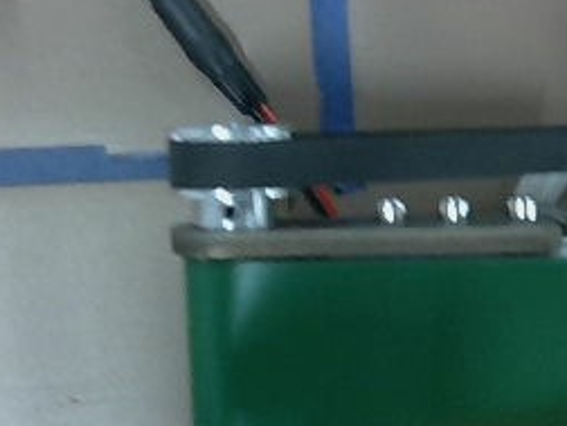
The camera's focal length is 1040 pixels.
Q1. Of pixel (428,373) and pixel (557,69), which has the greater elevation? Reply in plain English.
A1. It's pixel (428,373).

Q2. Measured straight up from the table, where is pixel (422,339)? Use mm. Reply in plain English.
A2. Its height is 71 millimetres.

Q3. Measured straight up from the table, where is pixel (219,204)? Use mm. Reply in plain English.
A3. Its height is 71 millimetres.

